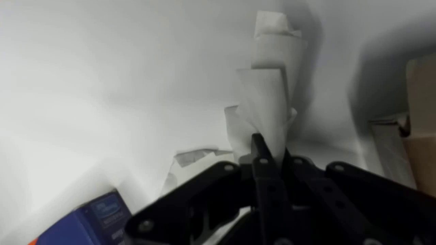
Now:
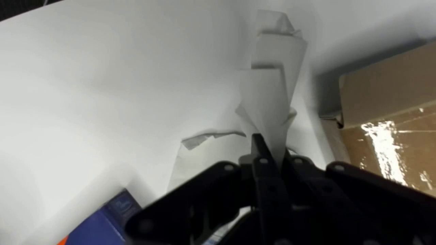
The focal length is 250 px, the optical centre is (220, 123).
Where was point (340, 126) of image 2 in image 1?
[404, 134]
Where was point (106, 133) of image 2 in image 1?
[100, 122]
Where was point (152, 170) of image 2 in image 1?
[147, 171]
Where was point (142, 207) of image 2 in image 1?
[133, 211]
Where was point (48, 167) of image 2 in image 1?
[36, 155]
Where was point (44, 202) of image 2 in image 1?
[29, 194]
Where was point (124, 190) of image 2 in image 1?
[114, 190]
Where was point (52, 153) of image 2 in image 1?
[42, 139]
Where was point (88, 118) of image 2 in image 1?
[82, 103]
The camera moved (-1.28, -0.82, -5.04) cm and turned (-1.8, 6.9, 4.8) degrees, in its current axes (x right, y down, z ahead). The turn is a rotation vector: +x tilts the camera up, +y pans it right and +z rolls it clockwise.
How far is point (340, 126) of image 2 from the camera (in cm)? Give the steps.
In image 1: (404, 134)
Lens distortion: small
Corrected for the turn = (404, 134) rotated by (1.8, -6.9, -4.8) degrees = (361, 113)
Parallax in x = 361 - 340 = 21 px
Pixels from centre = 361 - 220 = 141 px
Depth = (focal length * move right - pixels from centre * move ahead) / parallax = (250 * (-1.28) - 141 * (-5.04)) / 21 = (-320 - (-710.64)) / 21 = 390.64 / 21 = 18.6 cm
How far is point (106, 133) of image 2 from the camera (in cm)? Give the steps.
In image 1: (100, 122)
Lens distortion: small
Corrected for the turn = (100, 122) rotated by (1.8, -6.9, -4.8) degrees = (61, 126)
Parallax in x = 61 - 106 = -45 px
Pixels from centre = 61 - 220 = -159 px
Depth = (focal length * move right - pixels from centre * move ahead) / parallax = (250 * (-1.28) - (-159) * (-5.04)) / (-45) = (-320 - 801.36) / (-45) = -1121.36 / (-45) = 24.9 cm
